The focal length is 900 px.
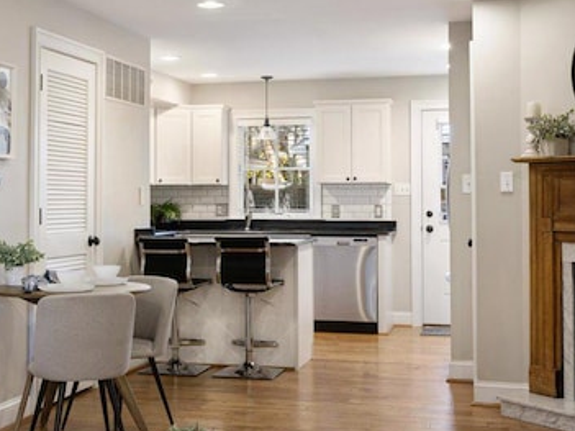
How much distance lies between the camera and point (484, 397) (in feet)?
19.3

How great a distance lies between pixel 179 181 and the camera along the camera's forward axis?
31.9ft

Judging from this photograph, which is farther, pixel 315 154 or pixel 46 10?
pixel 315 154

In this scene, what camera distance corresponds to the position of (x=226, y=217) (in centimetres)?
994

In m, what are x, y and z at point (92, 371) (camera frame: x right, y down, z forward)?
(-0.94, 0.76, 4.29)

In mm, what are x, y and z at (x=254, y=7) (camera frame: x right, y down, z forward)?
(-222, -1405, 6033)

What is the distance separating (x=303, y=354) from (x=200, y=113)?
3.61 meters

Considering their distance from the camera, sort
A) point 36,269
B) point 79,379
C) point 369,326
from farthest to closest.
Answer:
point 369,326, point 36,269, point 79,379

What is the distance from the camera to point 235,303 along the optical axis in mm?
7015

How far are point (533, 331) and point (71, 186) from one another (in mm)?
3068

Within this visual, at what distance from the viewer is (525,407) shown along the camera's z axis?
17.8ft

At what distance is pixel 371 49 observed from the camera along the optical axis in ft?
25.7

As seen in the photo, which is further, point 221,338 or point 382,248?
point 382,248

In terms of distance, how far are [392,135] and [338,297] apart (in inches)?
73.4

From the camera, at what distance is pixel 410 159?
954cm

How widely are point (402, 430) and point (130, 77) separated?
3.36 m

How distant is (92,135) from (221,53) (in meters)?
2.09

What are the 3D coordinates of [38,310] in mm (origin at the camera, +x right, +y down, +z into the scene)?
(-1197, 458, 4235)

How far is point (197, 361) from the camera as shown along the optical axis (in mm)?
7090

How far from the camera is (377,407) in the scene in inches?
224

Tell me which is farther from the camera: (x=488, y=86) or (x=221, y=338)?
(x=221, y=338)

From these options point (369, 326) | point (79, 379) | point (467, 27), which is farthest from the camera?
point (369, 326)

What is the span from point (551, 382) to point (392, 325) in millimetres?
3937
